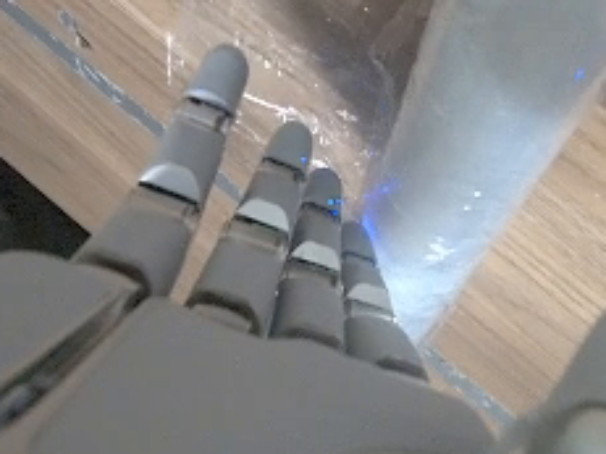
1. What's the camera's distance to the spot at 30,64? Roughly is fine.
396 millimetres
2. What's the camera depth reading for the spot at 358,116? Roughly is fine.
219 millimetres
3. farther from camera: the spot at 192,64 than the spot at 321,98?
yes
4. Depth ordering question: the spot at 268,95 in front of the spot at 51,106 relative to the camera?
yes
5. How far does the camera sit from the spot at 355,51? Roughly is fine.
199 millimetres
